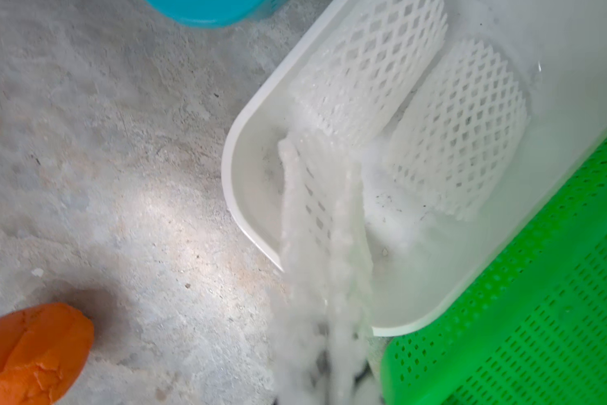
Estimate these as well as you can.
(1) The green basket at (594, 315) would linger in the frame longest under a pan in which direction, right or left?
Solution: right
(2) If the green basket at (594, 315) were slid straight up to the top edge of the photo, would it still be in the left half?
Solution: no
